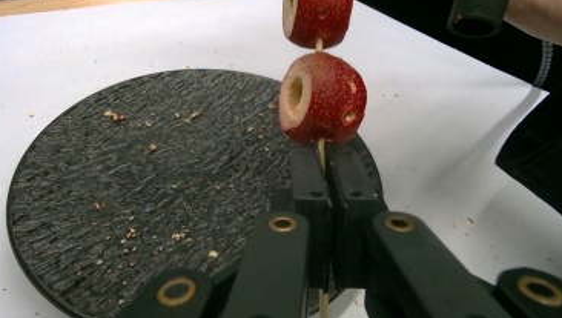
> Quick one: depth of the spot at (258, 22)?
41.7 centimeters
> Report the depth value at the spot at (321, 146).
10.1 centimeters
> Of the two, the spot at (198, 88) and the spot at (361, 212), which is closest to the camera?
the spot at (361, 212)
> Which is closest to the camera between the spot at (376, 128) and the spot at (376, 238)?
the spot at (376, 238)
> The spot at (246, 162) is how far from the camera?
22.7 centimeters
